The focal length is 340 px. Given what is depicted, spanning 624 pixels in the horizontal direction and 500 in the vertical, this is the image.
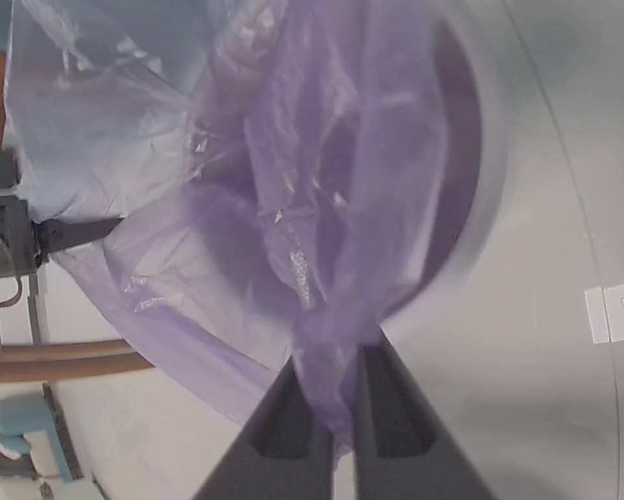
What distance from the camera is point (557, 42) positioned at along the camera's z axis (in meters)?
0.233

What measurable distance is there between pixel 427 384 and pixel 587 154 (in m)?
0.308

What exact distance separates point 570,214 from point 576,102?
107 millimetres

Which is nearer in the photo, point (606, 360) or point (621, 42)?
point (621, 42)

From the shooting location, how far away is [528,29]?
0.248 meters

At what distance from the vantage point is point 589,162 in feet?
0.791

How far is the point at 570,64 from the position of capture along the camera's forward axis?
0.230 meters

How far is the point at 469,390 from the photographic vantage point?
14.05 inches

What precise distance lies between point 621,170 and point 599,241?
0.068 meters

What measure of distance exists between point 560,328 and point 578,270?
0.200ft

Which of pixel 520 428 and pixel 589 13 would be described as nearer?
pixel 589 13

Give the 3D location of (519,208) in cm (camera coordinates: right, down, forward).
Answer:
(20.3, -3.2, 29.4)

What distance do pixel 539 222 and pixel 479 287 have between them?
0.304 ft

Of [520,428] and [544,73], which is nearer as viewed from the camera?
[544,73]

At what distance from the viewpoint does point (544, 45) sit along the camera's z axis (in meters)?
0.243

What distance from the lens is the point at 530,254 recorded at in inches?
11.60

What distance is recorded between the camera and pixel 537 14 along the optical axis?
237 millimetres

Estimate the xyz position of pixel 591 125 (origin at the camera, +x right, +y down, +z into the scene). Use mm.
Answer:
(258, -99, 232)

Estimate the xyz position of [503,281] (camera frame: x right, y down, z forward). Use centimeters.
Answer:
(19.2, 4.0, 31.6)

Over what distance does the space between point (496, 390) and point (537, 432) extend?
2.64 inches

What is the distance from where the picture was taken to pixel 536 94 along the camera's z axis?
0.260 metres
